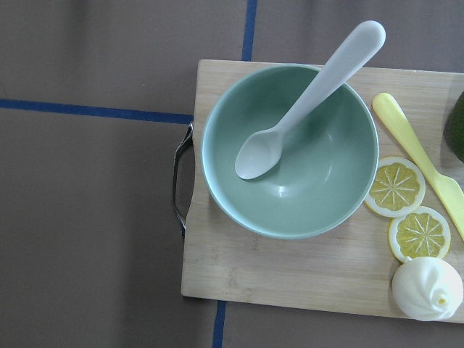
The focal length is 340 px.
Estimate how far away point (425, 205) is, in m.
0.32
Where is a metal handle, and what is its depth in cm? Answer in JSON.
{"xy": [187, 141], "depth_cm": 34.9}
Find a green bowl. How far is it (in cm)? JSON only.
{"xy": [320, 183], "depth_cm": 29.8}
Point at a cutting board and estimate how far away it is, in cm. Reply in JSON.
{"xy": [341, 270], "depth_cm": 32.8}
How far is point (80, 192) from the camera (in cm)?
36.0
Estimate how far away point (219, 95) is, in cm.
33.2
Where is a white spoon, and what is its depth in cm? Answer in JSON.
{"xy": [259, 152], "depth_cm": 29.8}
